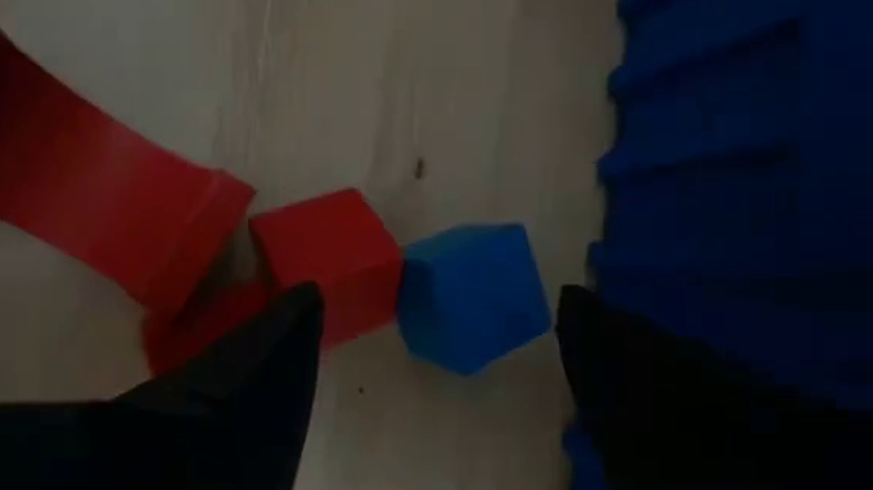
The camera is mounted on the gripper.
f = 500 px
To slide the blue block at (475,296) toward the red block at (330,258), which way should I push it, right or left, from the camera's view? -> left
Which direction, right or left in the image, do you nudge the blue block at (475,296) to move it farther from the red block at (330,258)? -> right
